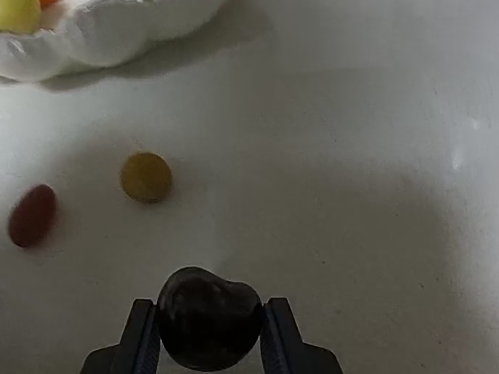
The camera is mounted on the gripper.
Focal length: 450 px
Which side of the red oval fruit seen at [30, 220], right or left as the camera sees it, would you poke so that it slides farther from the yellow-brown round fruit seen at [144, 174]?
right
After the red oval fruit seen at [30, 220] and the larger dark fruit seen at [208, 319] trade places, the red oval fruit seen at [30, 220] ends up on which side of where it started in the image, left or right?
right
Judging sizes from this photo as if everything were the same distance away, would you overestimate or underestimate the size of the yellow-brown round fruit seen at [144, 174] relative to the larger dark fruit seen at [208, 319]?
underestimate
